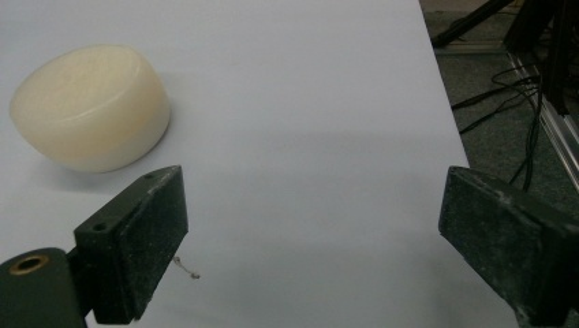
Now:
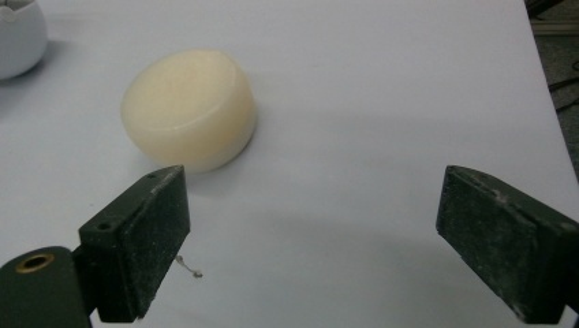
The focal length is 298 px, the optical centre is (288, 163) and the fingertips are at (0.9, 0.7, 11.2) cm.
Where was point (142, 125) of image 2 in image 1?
[35, 118]
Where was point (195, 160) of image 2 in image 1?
[99, 155]
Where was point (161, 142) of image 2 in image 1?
[57, 136]
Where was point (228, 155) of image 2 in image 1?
[138, 150]
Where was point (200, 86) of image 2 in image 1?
[101, 78]
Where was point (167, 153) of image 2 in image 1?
[65, 149]
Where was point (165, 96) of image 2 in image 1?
[63, 89]
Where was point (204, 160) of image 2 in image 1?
[109, 155]
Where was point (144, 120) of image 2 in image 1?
[37, 114]
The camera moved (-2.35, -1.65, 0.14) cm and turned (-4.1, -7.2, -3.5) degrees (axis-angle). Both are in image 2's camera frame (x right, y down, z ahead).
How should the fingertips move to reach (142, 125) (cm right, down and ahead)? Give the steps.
Match in image 1: (35, 118)
Lens distortion: small
Without the rotation = (35, 118) rotated by (4.1, 7.2, 3.5) degrees = (94, 88)
Parallax in x = 94 - 142 = -48 px
Pixels from centre = 94 - 288 = -194 px
Depth = (focal length * move right - pixels from centre * move ahead) / parallax = (298 * (-2.35) - (-194) * 0.14) / (-48) = (-700.3 - (-27.16)) / (-48) = -673.14 / (-48) = 14.0 cm
Right of the camera = (x - centre x) * depth / focal length = (142 - 288) * 14.0 / 298 = -6.9 cm
Down from the camera = (y - centre y) * depth / focal length = (125 - 163) * 14.0 / 298 = -1.8 cm
Offset = (right, down, depth) - fingertips = (-6.9, -1.8, 14.0) - (0.9, 0.7, 11.2) = (-7.8, -2.5, 2.8) cm
Between the fingers? no
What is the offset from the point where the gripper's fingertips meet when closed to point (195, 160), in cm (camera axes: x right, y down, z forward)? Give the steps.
Match in image 1: (99, 155)
Lens distortion: small
Without the rotation = (99, 155) rotated by (4.1, 7.2, 3.5) degrees = (148, 125)
Parallax in x = 148 - 195 = -47 px
Pixels from centre = 148 - 288 = -140 px
Depth = (focal length * move right - pixels from centre * move ahead) / parallax = (298 * (-2.35) - (-140) * 0.14) / (-47) = (-700.3 - (-19.6)) / (-47) = -680.7 / (-47) = 14.5 cm
Right of the camera = (x - centre x) * depth / focal length = (195 - 288) * 14.5 / 298 = -4.5 cm
Down from the camera = (y - centre y) * depth / focal length = (160 - 163) * 14.5 / 298 = -0.1 cm
Offset = (right, down, depth) - fingertips = (-4.5, -0.1, 14.5) - (0.9, 0.7, 11.2) = (-5.4, -0.8, 3.3) cm
Between the fingers? no
